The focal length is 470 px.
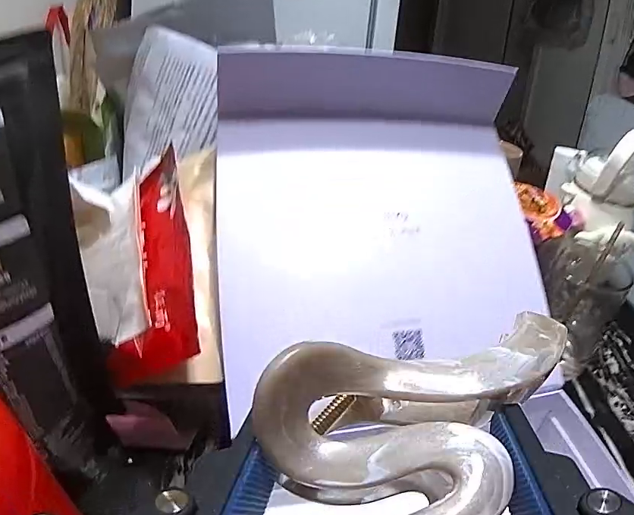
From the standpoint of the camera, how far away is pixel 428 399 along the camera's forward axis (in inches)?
4.15

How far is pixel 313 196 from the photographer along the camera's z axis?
1.012ft

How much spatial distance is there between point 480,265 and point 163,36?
343 millimetres

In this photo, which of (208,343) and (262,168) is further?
(262,168)

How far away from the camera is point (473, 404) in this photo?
0.353 feet

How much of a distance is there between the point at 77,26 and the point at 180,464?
0.394 metres

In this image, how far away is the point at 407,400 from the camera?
0.350ft

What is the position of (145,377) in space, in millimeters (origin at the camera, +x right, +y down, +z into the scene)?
(-106, 71, 265)

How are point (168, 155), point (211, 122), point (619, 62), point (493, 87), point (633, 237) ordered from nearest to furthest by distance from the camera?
point (168, 155)
point (493, 87)
point (211, 122)
point (633, 237)
point (619, 62)

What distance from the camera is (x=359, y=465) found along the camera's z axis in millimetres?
95

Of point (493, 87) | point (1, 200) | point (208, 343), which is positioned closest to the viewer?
point (1, 200)

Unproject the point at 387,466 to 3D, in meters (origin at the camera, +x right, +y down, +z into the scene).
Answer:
(0.014, 0.045, 0.094)

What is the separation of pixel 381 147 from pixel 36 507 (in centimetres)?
30.6

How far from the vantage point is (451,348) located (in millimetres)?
280

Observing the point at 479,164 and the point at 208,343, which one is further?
the point at 479,164

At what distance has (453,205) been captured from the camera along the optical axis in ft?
1.053

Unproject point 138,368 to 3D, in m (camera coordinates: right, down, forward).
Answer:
(-0.110, 0.065, 0.264)

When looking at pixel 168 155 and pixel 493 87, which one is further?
pixel 493 87

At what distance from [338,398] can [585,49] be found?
2.126 meters

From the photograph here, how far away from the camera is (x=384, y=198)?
315mm

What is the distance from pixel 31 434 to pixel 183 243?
145 millimetres

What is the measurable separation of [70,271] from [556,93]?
7.447ft

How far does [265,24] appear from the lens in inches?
16.07
